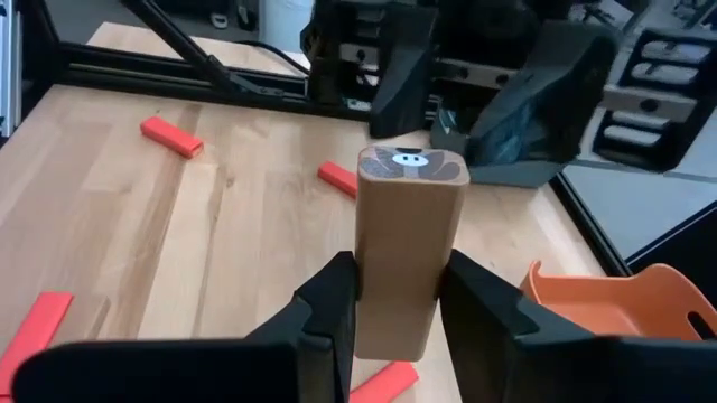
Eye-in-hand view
Give the depth of the surface at <113, 59> relative to the camera. In centimeters, please.
Answer: 49.5 centimeters
Depth reading at the surface at <621, 159>? In centimeters, please.
Answer: 16.5 centimeters
Would you say the surface at <96, 302> sits under 67 centimeters away from the camera? (yes/no)
Answer: yes
How far off is the surface at <570, 198> from whoever took this picture? In centimeters, please.
Answer: 54.2 centimeters
What depth would a depth sensor at the camera report for the surface at <372, 367>? In centimeters, please.
Answer: 32.4 centimeters
So is the surface at <197, 189> further from the camera than 80 centimeters, would you say? (yes/no)
Answer: no
What's the camera's distance to the surface at <617, 55>? In centimeters, please.
Answer: 14.6 centimeters
What's the spatial distance between the surface at <570, 198> and the surface at <113, 59>? In centimeters, please.
Answer: 68.7 centimeters
